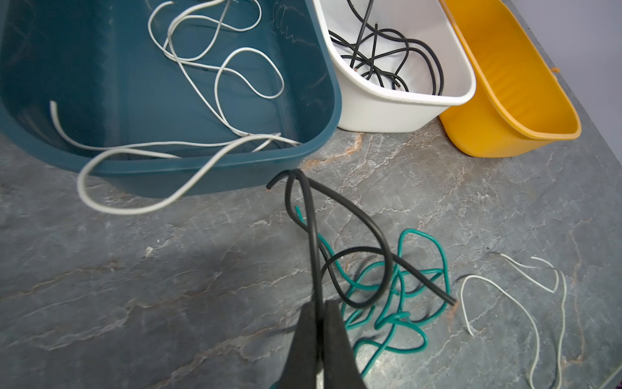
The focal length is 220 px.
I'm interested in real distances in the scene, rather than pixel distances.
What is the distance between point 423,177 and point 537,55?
25.1 cm

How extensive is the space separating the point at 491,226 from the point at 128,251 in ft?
1.098

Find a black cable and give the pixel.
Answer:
(370, 222)

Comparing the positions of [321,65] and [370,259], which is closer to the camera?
[321,65]

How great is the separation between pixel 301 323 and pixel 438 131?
28.0 centimetres

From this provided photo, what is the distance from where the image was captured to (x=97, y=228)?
0.134m

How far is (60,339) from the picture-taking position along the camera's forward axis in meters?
0.114

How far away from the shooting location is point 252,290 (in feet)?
0.492

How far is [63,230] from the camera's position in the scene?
0.424 ft

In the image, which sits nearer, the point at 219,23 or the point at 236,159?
the point at 236,159

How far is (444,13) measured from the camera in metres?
0.242

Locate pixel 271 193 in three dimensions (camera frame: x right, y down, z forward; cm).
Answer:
(-3.6, 0.1, 17.8)

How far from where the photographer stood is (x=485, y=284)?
0.710 ft

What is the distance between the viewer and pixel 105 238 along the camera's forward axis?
13.4 cm

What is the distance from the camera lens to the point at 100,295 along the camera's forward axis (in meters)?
0.125

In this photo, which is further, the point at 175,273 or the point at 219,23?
the point at 219,23

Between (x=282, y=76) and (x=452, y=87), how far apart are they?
0.582ft

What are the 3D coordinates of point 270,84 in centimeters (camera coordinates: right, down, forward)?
(-4.3, -9.6, 20.9)
